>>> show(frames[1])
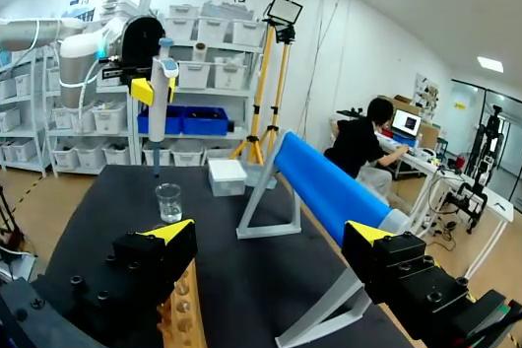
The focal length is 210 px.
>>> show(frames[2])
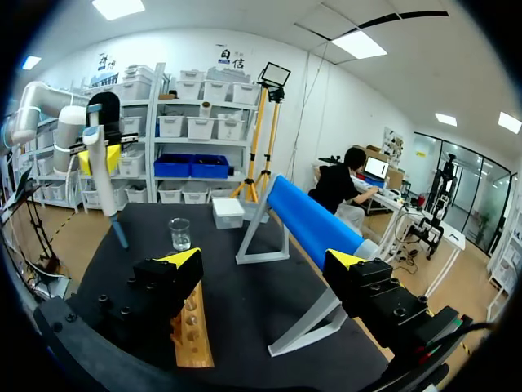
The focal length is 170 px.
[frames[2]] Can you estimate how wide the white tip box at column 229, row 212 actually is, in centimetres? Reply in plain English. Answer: Somewhere near 11.3 cm.
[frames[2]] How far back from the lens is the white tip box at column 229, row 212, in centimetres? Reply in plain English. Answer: 61.0 cm from the camera.
